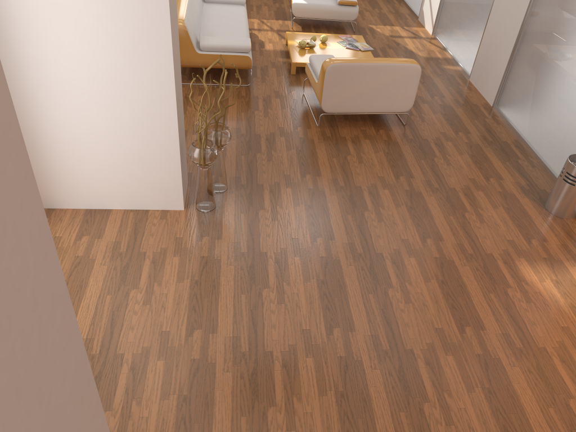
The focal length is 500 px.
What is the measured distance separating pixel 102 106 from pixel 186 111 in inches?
70.5

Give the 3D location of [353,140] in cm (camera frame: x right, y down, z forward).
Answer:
(61, -71, 466)

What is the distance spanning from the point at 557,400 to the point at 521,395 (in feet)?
0.61

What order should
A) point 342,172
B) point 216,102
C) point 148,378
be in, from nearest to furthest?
point 148,378, point 342,172, point 216,102

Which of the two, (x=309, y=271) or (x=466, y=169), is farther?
(x=466, y=169)

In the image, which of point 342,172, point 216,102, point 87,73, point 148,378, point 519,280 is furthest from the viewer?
point 216,102

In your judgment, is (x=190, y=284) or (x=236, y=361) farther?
(x=190, y=284)

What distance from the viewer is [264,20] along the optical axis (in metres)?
7.17

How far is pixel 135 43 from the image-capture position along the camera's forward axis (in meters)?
2.89

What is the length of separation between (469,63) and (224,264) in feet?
14.4

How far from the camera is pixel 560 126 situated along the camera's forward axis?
14.2 feet

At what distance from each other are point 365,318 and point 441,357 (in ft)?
1.55

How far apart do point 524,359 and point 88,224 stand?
2909 mm

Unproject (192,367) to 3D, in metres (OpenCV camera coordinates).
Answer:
(-0.51, 0.80, 2.65)

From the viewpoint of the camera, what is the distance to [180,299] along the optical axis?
3.00m

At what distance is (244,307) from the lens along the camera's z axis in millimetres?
2989

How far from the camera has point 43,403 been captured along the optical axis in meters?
1.01

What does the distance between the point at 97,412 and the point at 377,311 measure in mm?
1953

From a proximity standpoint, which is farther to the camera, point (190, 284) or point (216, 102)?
point (216, 102)

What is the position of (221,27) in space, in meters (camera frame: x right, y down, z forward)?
(-0.77, -2.17, 5.74)

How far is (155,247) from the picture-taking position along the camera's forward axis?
131 inches

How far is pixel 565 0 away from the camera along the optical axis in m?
4.29

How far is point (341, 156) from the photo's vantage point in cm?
442
